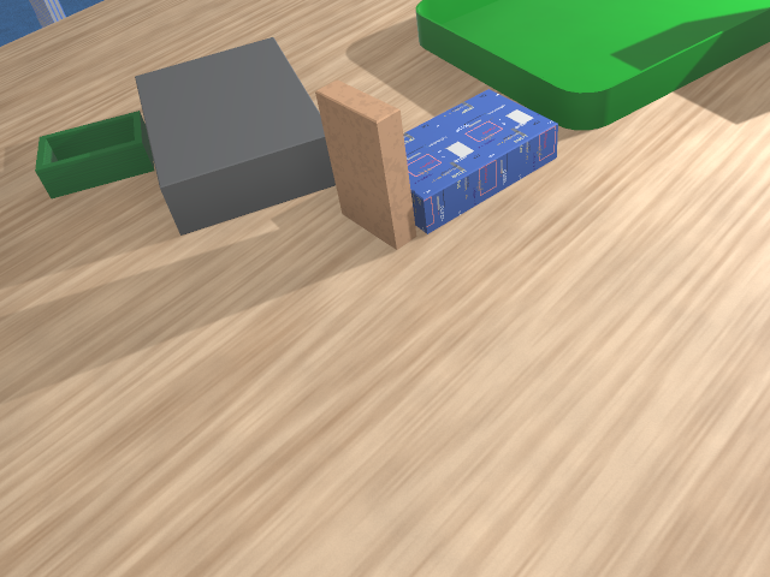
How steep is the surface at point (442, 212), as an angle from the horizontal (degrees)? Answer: 90
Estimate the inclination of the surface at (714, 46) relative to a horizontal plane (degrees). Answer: 90
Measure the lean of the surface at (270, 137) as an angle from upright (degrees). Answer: 90
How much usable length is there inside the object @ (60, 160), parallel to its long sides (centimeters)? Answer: 6.7
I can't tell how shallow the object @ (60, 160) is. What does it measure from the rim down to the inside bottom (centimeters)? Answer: 2.0
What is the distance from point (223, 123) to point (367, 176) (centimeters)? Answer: 13.9
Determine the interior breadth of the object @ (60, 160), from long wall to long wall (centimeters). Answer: 3.9
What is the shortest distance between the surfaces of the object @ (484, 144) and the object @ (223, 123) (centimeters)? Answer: 1.9
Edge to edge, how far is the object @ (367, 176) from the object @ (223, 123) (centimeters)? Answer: 2.7
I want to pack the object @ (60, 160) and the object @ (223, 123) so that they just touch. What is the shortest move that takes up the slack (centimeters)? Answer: 0.4
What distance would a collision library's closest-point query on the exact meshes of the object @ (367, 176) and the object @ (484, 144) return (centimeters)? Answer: 0.6
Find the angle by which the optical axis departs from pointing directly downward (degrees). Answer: 46
